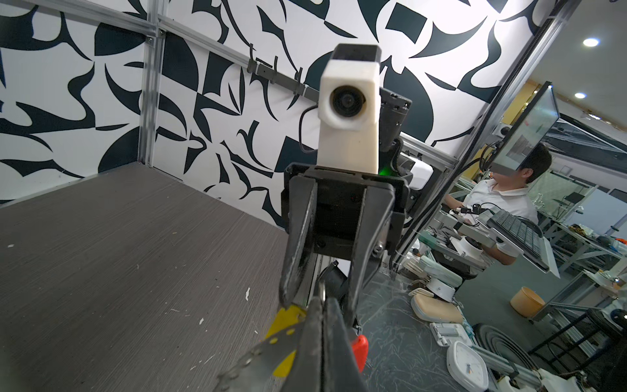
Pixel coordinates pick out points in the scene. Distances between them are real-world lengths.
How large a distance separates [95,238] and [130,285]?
0.16 m

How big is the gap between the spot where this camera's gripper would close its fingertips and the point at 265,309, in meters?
0.51

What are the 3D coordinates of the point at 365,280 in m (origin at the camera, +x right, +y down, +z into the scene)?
(0.030, 0.059, 0.147)

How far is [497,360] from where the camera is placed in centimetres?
65.0

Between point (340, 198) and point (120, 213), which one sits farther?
point (120, 213)

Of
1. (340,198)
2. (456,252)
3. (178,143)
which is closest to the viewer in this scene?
(340,198)

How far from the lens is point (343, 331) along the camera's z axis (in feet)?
0.24

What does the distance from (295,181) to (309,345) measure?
0.10 meters

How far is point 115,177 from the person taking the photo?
681 mm

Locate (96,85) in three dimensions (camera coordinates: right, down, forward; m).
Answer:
(-0.616, -0.261, 0.598)

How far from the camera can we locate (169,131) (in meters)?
0.80

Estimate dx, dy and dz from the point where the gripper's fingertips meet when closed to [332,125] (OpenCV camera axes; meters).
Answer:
(0.008, -0.086, 0.041)

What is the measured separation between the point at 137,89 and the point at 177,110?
118 mm

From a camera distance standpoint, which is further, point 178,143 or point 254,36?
point 178,143

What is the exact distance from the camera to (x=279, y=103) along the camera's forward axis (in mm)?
716

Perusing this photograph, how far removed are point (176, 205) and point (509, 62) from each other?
1054 mm

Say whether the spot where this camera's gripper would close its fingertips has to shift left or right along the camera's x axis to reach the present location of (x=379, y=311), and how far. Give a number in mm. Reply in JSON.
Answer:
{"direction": "right", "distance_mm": 177}

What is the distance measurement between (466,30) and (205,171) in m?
0.94

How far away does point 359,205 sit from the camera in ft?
0.54

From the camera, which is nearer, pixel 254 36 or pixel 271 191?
pixel 254 36

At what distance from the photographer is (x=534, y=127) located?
575mm

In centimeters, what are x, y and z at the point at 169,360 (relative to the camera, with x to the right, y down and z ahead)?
(-26.6, 28.3, 38.3)

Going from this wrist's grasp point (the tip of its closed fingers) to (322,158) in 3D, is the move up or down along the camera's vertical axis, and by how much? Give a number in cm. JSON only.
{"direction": "up", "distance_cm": 7.3}

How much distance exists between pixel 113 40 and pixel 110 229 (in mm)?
476

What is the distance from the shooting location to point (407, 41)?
0.62m

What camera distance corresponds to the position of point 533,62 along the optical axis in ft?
1.89

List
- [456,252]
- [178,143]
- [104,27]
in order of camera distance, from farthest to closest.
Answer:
[456,252], [178,143], [104,27]
